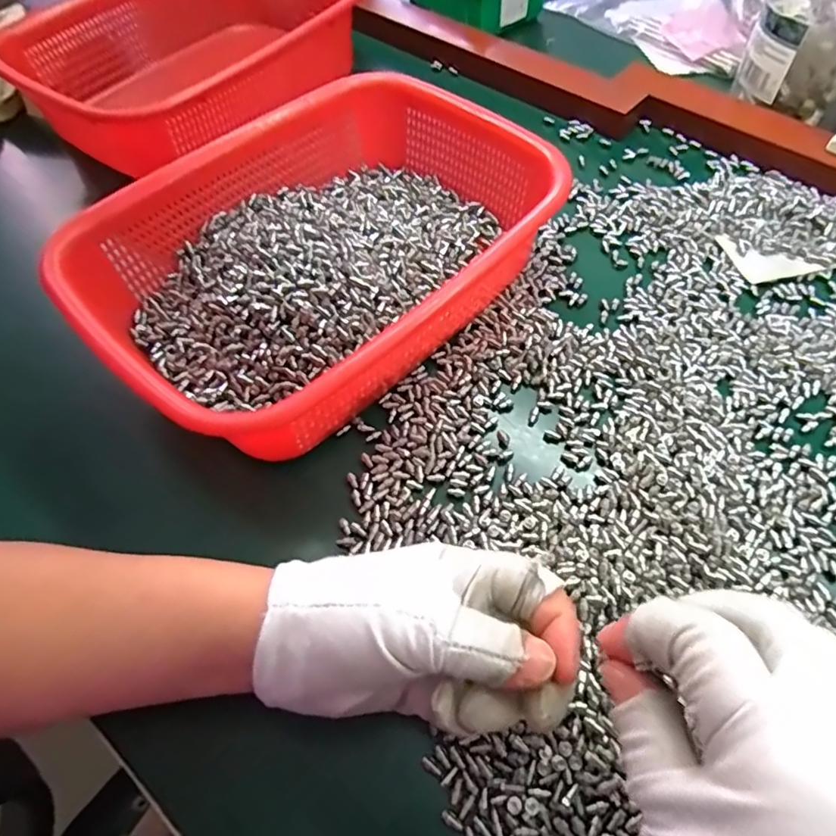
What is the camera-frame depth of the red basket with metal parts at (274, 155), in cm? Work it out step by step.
Edge pixels: (125, 384), (483, 107)
Real size parallel to the image plane ≈ 29.3 cm
Size in the image = √((483 − 125)² + (384 − 107)²) = 453 px
Focal length ≈ 550 px
Depth = focal length × real size ÷ size in the image = 550 × 29.3 ÷ 453 = 35.6 cm
